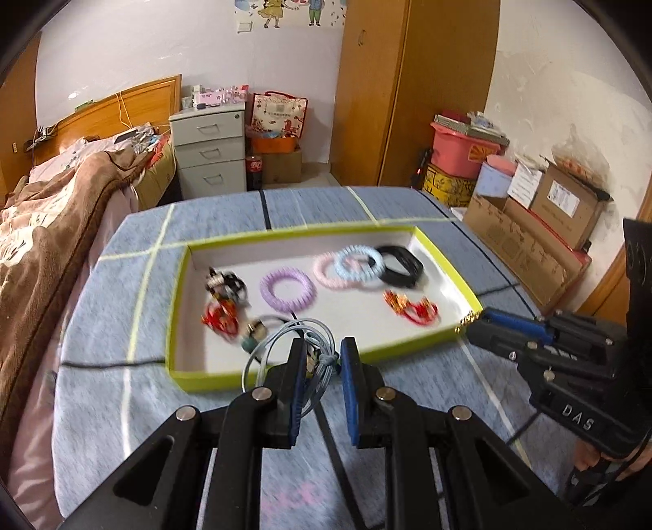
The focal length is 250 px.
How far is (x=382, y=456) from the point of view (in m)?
0.143

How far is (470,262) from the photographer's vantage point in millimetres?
317

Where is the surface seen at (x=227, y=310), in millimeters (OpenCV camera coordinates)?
(-82, 25, 204)

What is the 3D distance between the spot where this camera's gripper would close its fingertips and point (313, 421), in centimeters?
7.4

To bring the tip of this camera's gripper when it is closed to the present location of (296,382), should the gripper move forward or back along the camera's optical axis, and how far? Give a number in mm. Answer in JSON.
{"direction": "back", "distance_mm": 48}

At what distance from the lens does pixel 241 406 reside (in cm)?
6.8

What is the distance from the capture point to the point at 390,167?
1.058m

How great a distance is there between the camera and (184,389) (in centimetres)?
15.7

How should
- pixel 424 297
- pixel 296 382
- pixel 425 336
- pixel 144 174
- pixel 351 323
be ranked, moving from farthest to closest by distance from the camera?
pixel 144 174 → pixel 424 297 → pixel 351 323 → pixel 425 336 → pixel 296 382

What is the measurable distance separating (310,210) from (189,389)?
288mm

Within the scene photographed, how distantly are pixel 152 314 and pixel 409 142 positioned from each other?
3.808ft

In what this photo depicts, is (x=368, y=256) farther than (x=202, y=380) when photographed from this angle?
Yes

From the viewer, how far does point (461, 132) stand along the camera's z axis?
30.60 inches

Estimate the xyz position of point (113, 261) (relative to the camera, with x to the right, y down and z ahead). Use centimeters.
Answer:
(-28.1, -2.6, 25.1)

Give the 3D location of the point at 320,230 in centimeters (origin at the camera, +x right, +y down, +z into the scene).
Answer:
(-0.1, -5.5, 27.7)

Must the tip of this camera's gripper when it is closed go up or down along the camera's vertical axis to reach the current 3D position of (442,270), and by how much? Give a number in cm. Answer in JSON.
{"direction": "up", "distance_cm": 4.6}

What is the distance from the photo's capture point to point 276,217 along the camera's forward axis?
34.5 cm

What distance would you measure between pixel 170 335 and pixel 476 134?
1.165m

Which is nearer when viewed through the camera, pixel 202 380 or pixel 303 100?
pixel 202 380

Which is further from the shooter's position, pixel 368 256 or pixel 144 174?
pixel 144 174

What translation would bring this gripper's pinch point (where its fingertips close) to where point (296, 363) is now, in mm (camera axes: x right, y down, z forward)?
(-10, -3, -38)

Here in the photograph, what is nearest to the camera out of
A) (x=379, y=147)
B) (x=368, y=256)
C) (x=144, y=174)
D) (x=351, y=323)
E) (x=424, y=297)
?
(x=351, y=323)

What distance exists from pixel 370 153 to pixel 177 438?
1.283 metres

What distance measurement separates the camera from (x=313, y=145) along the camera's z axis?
165.5 centimetres

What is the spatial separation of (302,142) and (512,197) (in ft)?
4.688

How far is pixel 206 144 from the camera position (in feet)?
3.451

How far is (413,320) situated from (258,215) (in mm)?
251
